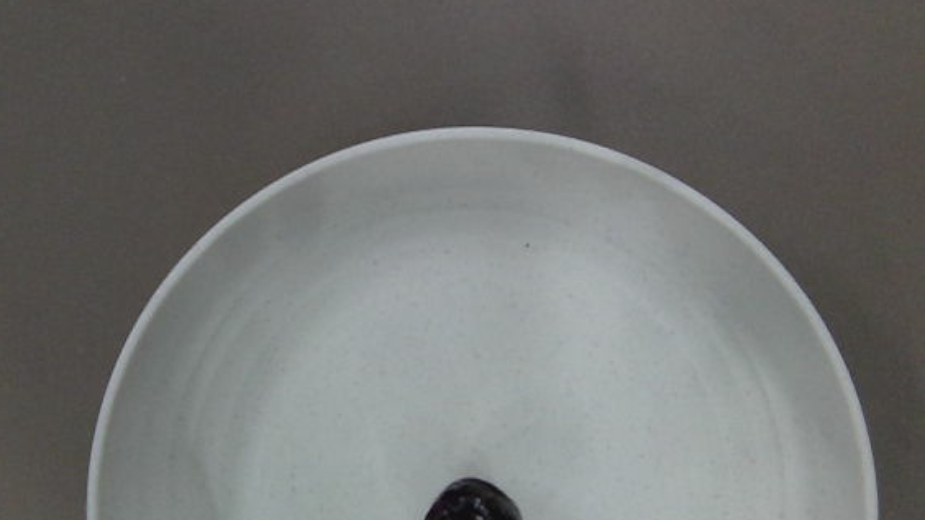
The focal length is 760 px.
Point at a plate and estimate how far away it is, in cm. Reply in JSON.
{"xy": [520, 310], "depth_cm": 21.7}
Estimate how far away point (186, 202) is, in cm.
22.6
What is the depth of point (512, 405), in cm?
21.8
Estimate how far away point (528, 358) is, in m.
0.22
